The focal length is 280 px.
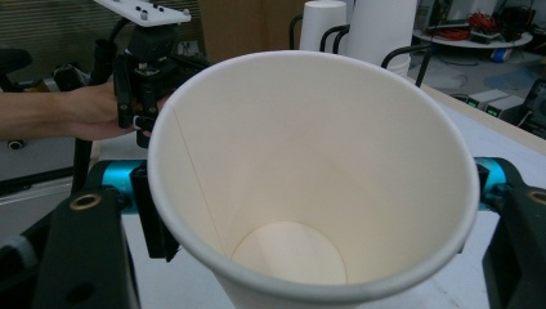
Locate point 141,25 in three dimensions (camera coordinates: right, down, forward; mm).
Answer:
(-116, -114, 245)

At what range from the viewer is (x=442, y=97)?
0.498 metres

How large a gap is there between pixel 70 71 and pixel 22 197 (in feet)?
3.776

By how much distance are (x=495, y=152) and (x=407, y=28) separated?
0.631 feet

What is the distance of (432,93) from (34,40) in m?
2.830

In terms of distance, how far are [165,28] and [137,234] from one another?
0.204 m

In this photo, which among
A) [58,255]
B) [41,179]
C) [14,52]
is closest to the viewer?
[58,255]

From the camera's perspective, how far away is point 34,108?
0.282 m

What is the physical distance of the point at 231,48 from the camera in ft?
6.022

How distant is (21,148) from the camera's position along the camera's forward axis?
155.3 cm

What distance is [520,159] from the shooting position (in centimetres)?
32.8

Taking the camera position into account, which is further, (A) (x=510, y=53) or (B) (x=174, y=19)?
(A) (x=510, y=53)

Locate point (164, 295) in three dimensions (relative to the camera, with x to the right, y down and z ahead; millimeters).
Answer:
(-86, 112, 219)

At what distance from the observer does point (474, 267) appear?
226 millimetres

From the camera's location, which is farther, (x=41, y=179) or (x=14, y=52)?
(x=14, y=52)

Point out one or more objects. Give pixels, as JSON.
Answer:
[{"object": "cup", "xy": [309, 187]}]

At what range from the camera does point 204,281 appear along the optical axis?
0.745ft

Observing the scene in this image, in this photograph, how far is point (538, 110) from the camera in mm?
1166
